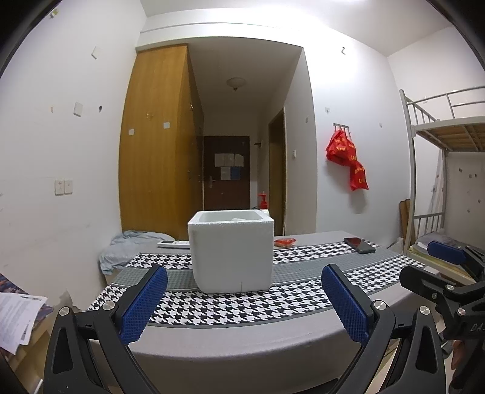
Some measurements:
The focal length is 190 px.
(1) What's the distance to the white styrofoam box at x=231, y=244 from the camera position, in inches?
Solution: About 14.5 inches from the camera.
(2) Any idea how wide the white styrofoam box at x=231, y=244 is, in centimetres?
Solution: The white styrofoam box at x=231, y=244: about 16.9 centimetres.
